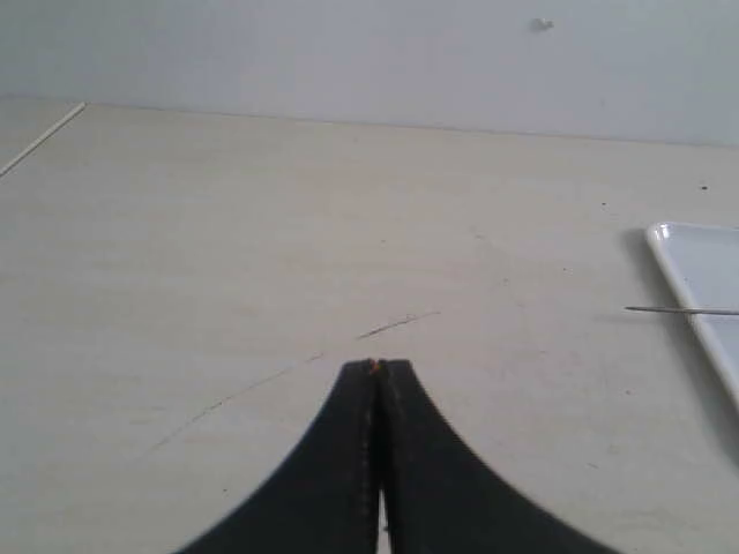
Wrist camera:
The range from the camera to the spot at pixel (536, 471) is 30 centimeters.
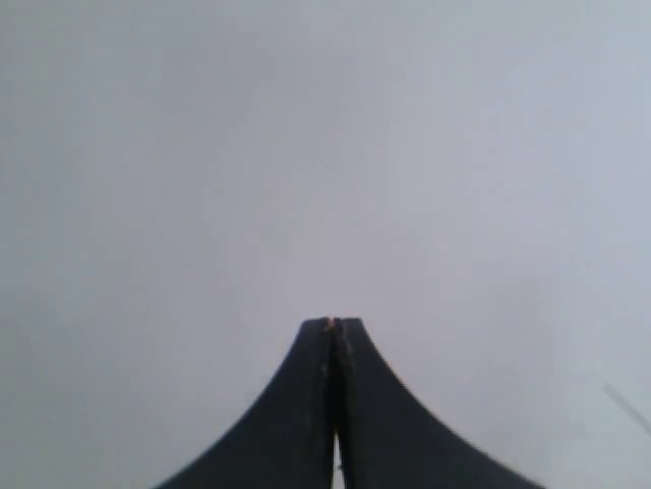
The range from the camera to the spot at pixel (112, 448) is 50 centimeters.
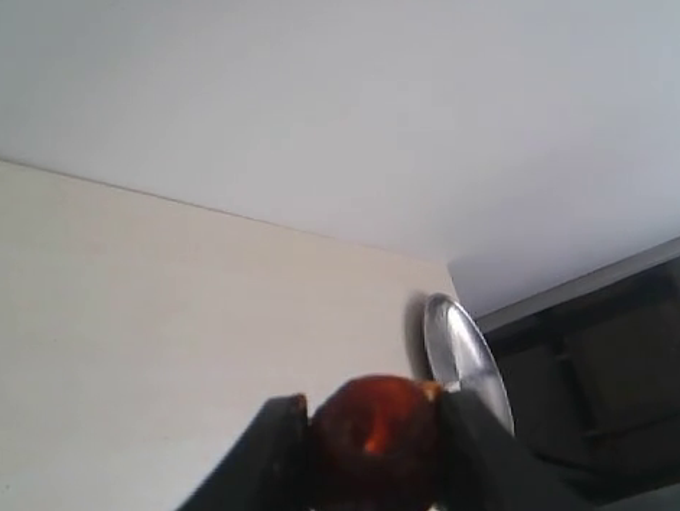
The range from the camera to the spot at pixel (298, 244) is 65 centimeters.
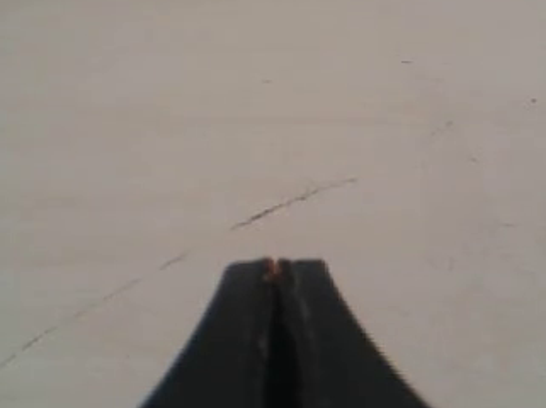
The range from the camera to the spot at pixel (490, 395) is 32 centimeters.
